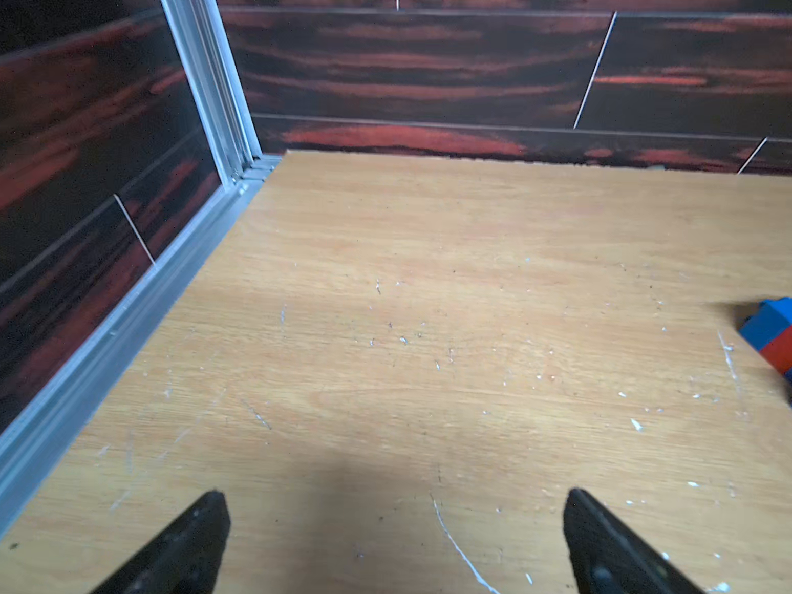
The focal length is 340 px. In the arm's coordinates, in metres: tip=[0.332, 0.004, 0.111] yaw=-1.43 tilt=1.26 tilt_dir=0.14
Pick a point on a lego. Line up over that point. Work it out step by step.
Lego: pixel (784, 312)
Where the gripper would land: (388, 581)
Offset right in the image ≈ 0.282 m
Offset up in the image ≈ 0.139 m
Image right, in the arm's axes = (cos(yaw), sin(yaw)) = (cos(-1.43), sin(-1.43)) = (0.140, -0.990)
Image up, in the arm's axes = (-sin(yaw), cos(yaw)) = (0.990, 0.140)
Move = offset right · image right + offset up · image up = 0.282 · (0.140, -0.990) + 0.139 · (0.990, 0.140) = (0.177, -0.260) m
Target = tip + move = (0.332, 0.004) + (0.177, -0.260) = (0.509, -0.256) m
Length of the move = √(0.177² + (-0.260)²) = 0.315 m
Lined up before the move (within 0.02 m)? 0.315 ≥ 0.02, so no
